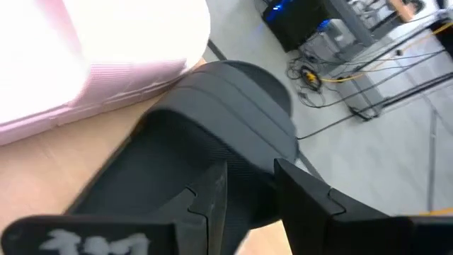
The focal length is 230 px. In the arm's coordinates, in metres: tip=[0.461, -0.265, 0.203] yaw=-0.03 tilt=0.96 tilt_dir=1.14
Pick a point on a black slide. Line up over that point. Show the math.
Black slide: at (211, 134)
Spot straight below the gripper: (242, 171)
Gap right in the picture: about -0.017 m
Gap up in the picture: about 0.015 m
Picture right, in the arm's axes = (cos(yaw), sin(yaw)) = (cos(-0.03), sin(-0.03)) = (1.000, -0.030)
Picture up, in the arm's axes = (-sin(yaw), cos(yaw)) = (0.030, 1.000)
Move = gap right * picture right + gap up * picture up = -0.017 * (1.000, -0.030) + 0.015 * (0.030, 1.000) = (-0.017, 0.016) m
Goal = tip + move = (0.461, -0.265) + (-0.017, 0.016) = (0.444, -0.249) m
Distance to move = sqrt((-0.017)^2 + 0.016^2) = 0.023 m
Lined up already (within 0.02 m)? 0.023 >= 0.02, so no
